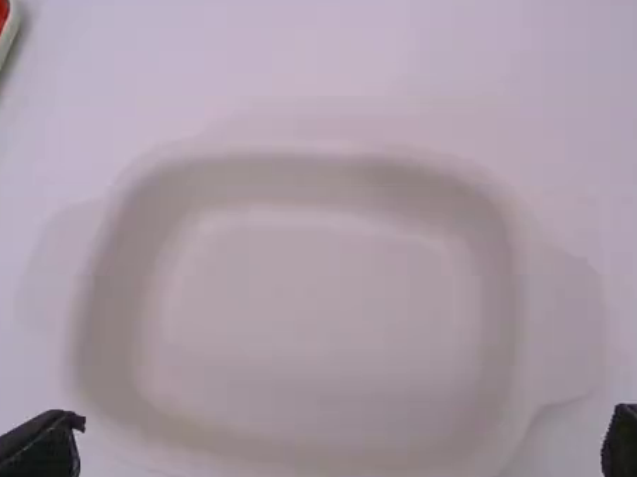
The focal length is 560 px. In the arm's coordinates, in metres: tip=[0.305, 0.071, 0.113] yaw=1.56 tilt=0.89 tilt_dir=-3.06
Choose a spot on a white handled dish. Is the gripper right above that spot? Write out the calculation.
White handled dish: pixel (312, 315)
Spot straight below the gripper: (384, 465)
Gap right in the picture: about -0.033 m
Gap up in the picture: about 0.067 m
Picture right, in the arm's axes = (cos(yaw), sin(yaw)) = (cos(1.56), sin(1.56)) = (0.011, 1.000)
Picture up, in the arm's axes = (-sin(yaw), cos(yaw)) = (-1.000, 0.011)
Move = gap right * picture right + gap up * picture up = -0.033 * (0.011, 1.000) + 0.067 * (-1.000, 0.011) = (-0.067, -0.032) m
Goal = tip + move = (0.305, 0.071) + (-0.067, -0.032) = (0.238, 0.039) m
Length of the move = sqrt((-0.067)^2 + (-0.032)^2) = 0.074 m
Lined up (within 0.02 m)? 0.074 >= 0.02, so no
